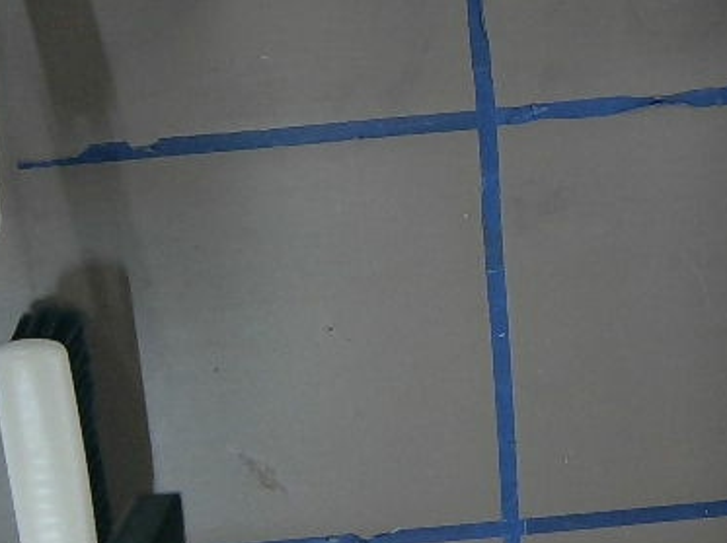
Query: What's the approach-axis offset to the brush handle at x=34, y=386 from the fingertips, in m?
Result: Approximately 0.279 m.
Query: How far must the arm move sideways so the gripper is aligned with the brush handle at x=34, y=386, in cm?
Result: Roughly 18.6 cm left for the brush handle at x=34, y=386.
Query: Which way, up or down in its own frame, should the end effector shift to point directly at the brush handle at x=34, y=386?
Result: In the tool frame, the vertical direction toward the brush handle at x=34, y=386 is down.
